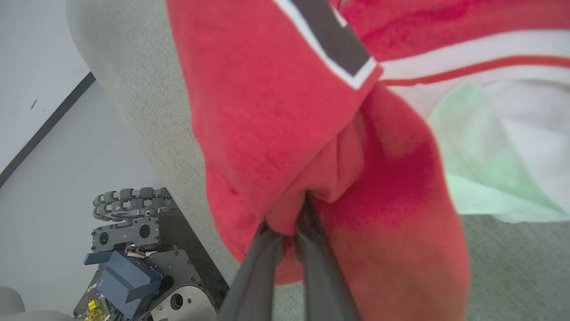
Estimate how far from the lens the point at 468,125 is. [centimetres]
11.5

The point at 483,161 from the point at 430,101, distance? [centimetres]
4.1

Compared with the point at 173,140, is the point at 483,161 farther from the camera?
Nope.

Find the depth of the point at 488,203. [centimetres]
10.8

